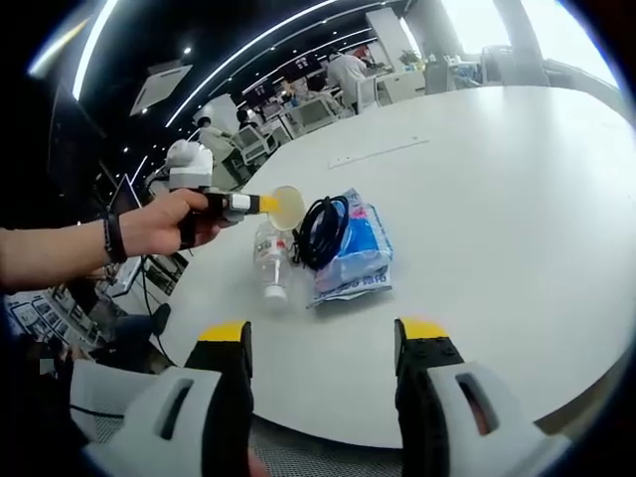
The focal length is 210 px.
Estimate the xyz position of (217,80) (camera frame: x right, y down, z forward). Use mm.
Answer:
(-2475, -3631, 3495)

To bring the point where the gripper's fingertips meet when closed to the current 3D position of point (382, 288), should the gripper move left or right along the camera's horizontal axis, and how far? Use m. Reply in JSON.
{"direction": "right", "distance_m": 0.055}

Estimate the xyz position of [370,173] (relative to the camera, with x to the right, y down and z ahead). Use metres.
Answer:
(0.106, -0.136, 0.442)

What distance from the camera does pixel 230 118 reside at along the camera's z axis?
431.2 centimetres

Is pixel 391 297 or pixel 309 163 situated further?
pixel 309 163

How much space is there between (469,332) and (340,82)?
8.619 feet

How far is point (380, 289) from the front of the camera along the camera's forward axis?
22.2 centimetres

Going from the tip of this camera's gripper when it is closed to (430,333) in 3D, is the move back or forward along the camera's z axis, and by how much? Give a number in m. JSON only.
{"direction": "back", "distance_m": 0.046}

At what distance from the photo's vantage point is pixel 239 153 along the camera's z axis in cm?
308.2

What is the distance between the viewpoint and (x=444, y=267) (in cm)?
20.9

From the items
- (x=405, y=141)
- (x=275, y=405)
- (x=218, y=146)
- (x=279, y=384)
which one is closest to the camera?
(x=275, y=405)

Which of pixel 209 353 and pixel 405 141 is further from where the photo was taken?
pixel 405 141

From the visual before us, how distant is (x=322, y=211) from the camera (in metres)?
0.336

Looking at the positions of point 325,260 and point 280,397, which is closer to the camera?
point 280,397

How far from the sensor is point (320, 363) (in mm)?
197

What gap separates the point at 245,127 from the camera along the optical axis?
253.6cm

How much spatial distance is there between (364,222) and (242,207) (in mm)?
166

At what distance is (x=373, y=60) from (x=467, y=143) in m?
5.046

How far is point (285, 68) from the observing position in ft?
7.804

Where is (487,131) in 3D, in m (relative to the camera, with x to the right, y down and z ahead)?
(0.405, -0.254, 0.349)

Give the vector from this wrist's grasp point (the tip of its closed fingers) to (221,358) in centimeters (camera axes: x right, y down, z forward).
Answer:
(-5.3, -0.4, -5.8)

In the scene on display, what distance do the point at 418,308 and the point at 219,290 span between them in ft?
1.222

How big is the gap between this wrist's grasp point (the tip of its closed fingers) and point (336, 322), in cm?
11.0

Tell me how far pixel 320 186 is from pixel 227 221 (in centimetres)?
28.3

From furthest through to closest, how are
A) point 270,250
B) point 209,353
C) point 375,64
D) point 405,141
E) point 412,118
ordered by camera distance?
point 375,64
point 412,118
point 405,141
point 270,250
point 209,353

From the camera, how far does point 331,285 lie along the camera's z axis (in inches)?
9.57

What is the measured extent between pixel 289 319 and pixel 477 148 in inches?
18.80
